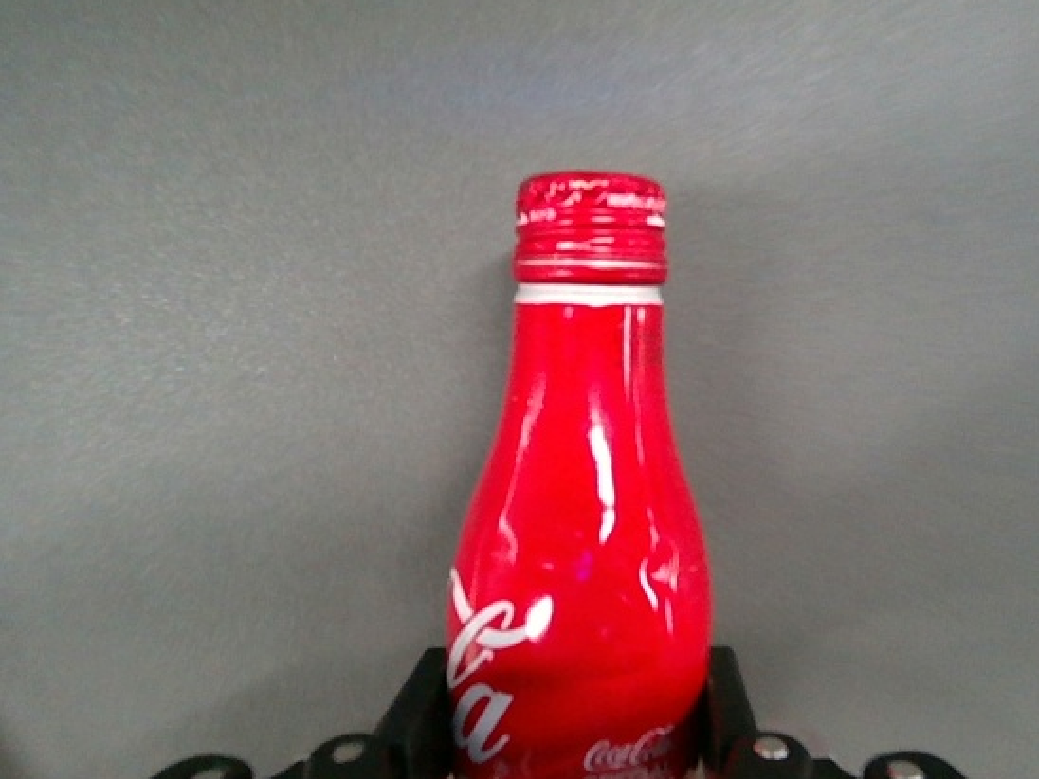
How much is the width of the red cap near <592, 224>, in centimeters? roughly 1.8 centimeters
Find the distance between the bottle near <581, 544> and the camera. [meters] roughly 0.123 meters
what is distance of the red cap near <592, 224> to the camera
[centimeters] roughly 12.1 centimeters
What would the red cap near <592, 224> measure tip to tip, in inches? roughly 1.0 inches
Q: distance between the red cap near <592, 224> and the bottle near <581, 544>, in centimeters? roughly 5.3 centimeters
